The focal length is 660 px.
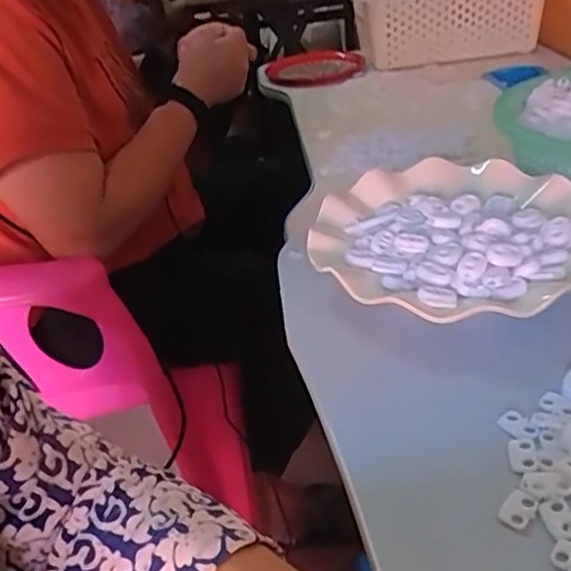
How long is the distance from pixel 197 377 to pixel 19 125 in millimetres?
366

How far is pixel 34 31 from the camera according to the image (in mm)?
671

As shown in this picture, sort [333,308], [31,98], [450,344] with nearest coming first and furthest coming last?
1. [450,344]
2. [333,308]
3. [31,98]

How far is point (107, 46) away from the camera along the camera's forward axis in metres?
0.923

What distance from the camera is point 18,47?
654 millimetres

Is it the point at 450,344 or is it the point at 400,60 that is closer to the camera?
the point at 450,344

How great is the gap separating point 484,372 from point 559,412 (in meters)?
0.040

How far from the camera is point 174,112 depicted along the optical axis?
0.809 meters

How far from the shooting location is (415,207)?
459 millimetres

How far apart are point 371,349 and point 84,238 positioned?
1.507 feet

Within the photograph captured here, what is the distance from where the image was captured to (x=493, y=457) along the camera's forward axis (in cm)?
30.3

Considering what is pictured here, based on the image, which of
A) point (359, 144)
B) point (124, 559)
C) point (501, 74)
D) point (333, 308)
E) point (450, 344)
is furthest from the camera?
point (501, 74)

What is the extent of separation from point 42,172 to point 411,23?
0.769 meters

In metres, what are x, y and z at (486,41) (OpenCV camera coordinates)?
(0.350, -0.423, 1.141)

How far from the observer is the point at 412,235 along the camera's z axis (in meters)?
0.422

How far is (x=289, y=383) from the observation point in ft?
3.622

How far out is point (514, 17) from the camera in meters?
1.116

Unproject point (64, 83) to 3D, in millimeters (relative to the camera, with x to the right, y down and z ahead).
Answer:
(-233, -213, 698)

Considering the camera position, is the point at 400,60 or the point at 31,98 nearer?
the point at 31,98

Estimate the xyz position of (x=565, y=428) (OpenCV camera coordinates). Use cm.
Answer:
(13.0, 6.7, 30.3)

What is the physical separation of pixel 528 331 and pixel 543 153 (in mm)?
254

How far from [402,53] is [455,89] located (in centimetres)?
22.4

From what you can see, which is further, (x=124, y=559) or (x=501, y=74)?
(x=501, y=74)
